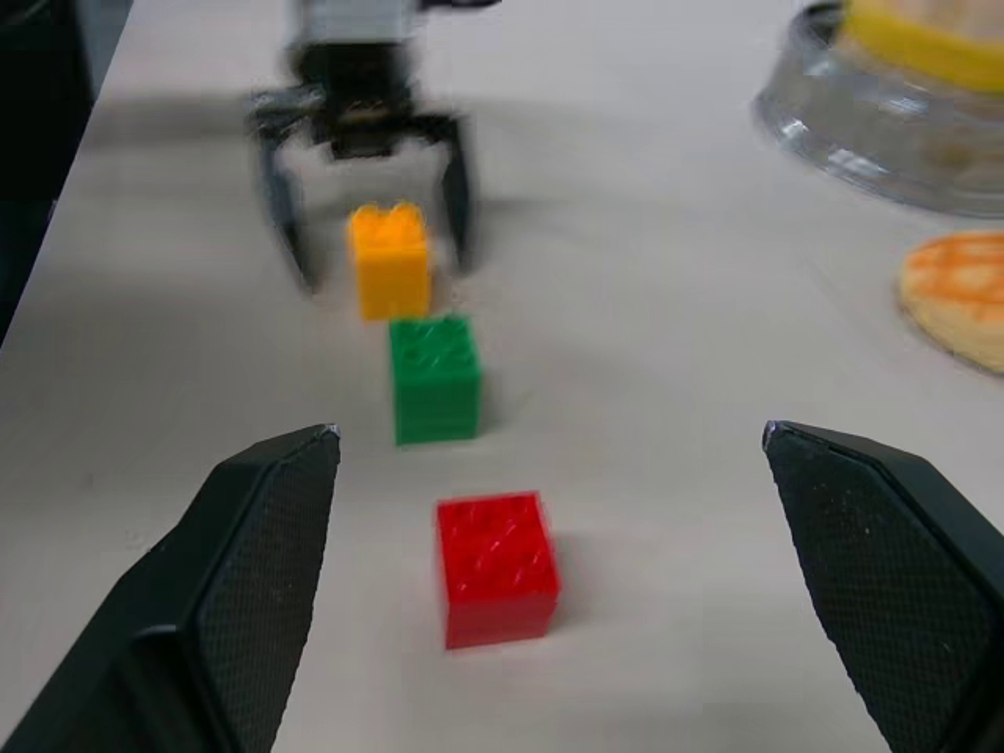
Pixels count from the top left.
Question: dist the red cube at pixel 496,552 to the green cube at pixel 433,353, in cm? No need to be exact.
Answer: Looks like 7 centimeters.

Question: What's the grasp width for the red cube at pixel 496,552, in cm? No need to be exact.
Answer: Looks like 3 centimeters.

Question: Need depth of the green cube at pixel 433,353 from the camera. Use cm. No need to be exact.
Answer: It's 21 centimeters away.

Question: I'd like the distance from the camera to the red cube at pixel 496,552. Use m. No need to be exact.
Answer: I'd estimate 0.16 meters.

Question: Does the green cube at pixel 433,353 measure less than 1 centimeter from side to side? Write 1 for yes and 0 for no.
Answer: 0

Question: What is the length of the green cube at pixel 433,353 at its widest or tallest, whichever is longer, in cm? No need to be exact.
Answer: 4 centimeters, roughly.

